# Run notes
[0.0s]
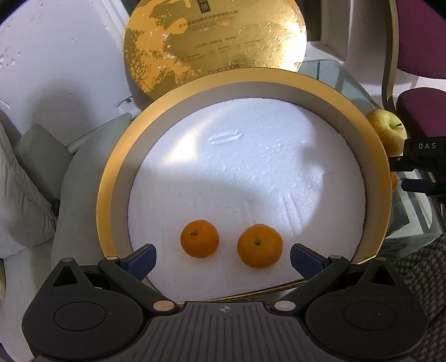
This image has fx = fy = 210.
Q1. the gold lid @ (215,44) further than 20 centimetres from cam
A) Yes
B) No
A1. A

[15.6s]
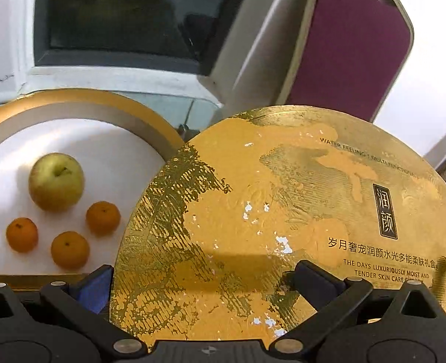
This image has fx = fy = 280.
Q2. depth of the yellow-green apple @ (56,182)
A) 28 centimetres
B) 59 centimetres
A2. A

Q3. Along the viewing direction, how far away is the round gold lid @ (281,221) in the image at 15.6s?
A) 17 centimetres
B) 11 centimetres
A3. A

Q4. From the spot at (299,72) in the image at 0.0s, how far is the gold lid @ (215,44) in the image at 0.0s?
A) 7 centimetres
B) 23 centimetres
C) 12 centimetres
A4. B

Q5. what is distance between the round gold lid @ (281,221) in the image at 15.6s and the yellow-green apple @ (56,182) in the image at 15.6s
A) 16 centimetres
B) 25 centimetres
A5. B

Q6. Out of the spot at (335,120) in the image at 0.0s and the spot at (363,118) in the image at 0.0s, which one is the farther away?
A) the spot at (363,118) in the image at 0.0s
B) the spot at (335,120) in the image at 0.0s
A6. B

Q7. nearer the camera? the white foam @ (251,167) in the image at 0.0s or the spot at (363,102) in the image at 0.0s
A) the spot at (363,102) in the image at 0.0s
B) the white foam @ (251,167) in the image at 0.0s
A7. B

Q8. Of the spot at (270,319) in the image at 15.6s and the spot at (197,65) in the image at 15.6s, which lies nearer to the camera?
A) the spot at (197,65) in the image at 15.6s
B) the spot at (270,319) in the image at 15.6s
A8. B

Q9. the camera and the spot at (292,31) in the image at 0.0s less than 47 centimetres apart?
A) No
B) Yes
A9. B

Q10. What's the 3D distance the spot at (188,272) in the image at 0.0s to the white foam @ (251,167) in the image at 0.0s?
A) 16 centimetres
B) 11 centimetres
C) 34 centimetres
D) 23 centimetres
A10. A

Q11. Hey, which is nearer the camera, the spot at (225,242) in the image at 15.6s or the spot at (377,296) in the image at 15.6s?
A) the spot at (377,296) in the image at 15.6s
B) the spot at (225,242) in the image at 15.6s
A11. A

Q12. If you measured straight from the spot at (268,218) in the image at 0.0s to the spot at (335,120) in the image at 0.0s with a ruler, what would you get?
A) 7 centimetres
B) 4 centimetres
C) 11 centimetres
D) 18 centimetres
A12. D

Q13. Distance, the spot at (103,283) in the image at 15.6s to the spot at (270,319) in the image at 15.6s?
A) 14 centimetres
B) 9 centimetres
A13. B

